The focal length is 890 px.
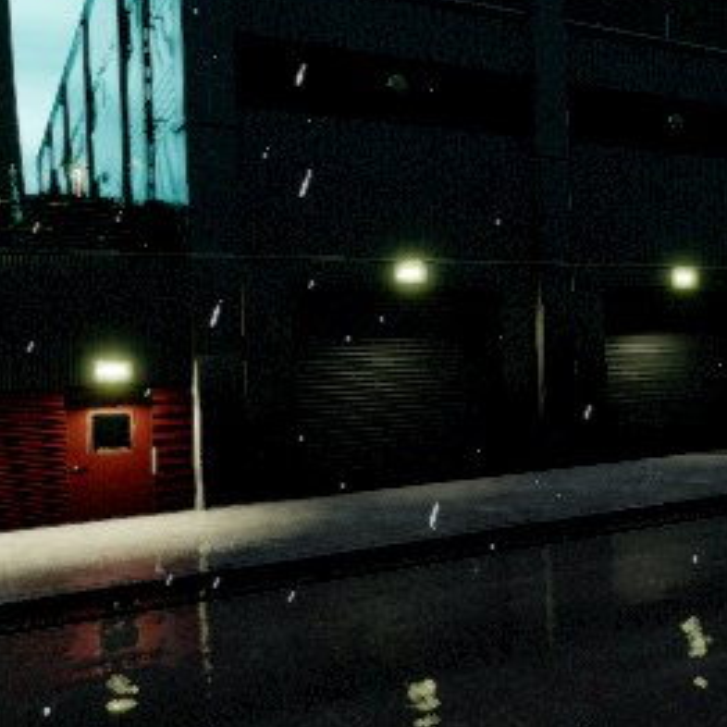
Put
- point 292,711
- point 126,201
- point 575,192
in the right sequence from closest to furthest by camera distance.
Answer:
point 292,711 → point 575,192 → point 126,201

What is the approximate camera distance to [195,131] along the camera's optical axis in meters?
17.7

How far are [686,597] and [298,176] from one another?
1181 centimetres

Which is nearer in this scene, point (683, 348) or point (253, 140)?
point (253, 140)

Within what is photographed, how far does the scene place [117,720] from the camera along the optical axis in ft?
27.0

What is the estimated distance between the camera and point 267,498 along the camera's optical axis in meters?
18.4

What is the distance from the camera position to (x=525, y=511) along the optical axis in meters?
15.5

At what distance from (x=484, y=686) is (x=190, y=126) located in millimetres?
12875

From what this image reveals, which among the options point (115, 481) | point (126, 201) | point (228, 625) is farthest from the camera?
point (126, 201)

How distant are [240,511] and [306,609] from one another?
20.2 ft

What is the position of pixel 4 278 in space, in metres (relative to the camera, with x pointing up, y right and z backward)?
(1.51, -6.17, -16.68)

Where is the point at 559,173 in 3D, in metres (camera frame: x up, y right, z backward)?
(4.59, 4.78, -20.83)

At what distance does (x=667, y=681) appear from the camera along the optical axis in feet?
26.2

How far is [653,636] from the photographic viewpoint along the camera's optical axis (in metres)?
9.24

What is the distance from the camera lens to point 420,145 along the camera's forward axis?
1969 centimetres

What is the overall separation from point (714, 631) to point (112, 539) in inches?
388

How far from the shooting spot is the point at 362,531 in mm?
14660

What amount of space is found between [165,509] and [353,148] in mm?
8306

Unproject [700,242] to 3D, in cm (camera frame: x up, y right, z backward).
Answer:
(327, 911, -2279)

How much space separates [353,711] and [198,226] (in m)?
11.7

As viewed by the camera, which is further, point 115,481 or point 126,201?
point 126,201

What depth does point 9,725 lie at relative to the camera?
328 inches

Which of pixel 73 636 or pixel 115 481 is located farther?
pixel 115 481
